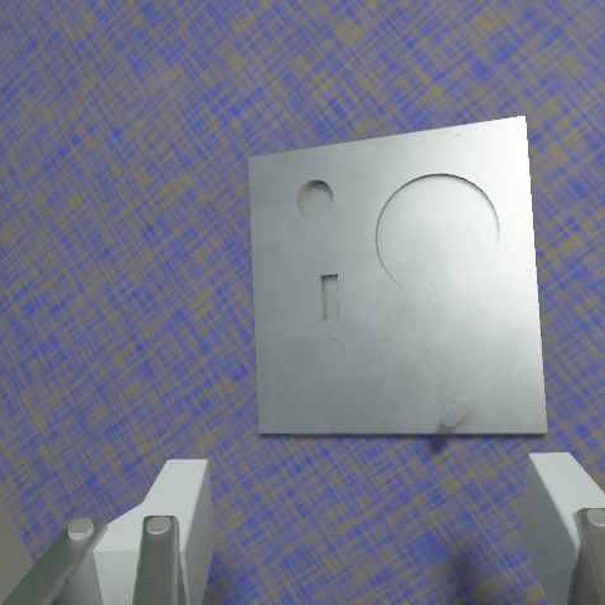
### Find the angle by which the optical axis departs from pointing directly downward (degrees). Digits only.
20

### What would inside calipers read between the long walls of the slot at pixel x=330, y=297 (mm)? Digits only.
8

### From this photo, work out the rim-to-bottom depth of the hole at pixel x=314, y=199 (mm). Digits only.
8

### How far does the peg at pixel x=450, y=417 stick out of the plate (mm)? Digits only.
31

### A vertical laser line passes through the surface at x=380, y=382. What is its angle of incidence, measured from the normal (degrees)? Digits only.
0

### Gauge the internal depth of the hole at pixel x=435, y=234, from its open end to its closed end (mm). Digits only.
4

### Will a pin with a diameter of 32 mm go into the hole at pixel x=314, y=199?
no

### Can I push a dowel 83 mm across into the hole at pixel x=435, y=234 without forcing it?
no

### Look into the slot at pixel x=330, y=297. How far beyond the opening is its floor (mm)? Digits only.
7

